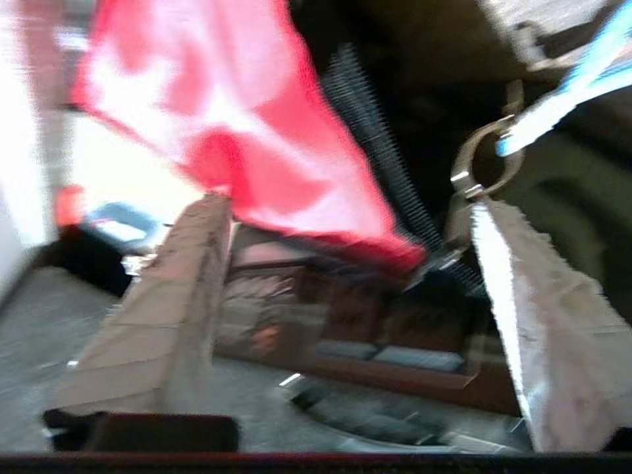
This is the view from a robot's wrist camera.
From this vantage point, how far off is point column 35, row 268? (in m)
0.710
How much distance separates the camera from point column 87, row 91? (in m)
0.342
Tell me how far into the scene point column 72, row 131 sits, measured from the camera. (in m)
0.424
